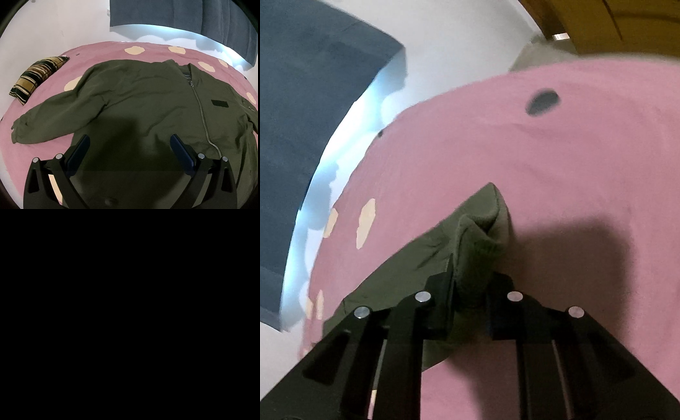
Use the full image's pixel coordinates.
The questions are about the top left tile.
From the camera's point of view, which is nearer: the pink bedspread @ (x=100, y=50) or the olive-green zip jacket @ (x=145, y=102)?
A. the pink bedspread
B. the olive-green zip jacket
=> B. the olive-green zip jacket
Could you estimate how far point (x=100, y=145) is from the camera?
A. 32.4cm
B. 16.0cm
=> B. 16.0cm
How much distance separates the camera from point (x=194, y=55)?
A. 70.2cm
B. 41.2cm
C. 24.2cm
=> B. 41.2cm
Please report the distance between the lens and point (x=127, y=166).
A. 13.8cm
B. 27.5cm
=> A. 13.8cm
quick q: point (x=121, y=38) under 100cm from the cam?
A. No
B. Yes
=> B. Yes
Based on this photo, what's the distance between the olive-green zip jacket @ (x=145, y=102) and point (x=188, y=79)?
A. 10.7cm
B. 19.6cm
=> B. 19.6cm
